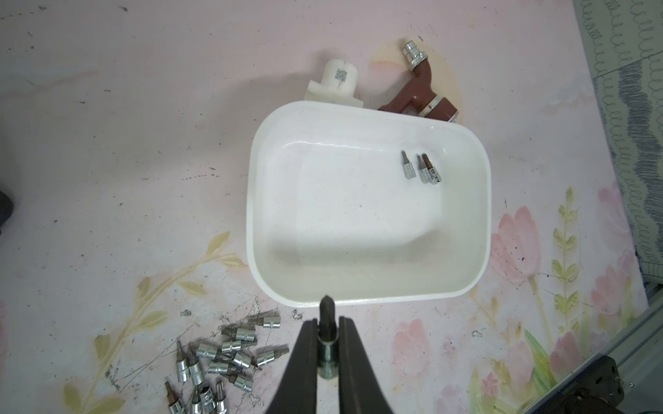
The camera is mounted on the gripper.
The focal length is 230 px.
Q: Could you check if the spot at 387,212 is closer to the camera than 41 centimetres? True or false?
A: True
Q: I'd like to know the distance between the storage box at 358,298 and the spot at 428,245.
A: 13.9 centimetres
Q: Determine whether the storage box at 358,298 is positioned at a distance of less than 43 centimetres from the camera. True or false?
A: True
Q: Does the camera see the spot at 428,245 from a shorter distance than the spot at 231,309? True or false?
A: False
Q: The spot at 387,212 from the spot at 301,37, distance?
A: 21.4 centimetres
